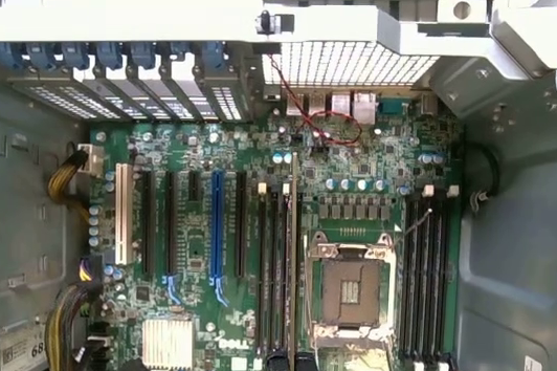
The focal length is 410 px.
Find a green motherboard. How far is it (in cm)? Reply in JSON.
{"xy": [258, 239], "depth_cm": 35.7}
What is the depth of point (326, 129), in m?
0.350
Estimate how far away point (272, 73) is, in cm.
29.2
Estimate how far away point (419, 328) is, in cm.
35.3
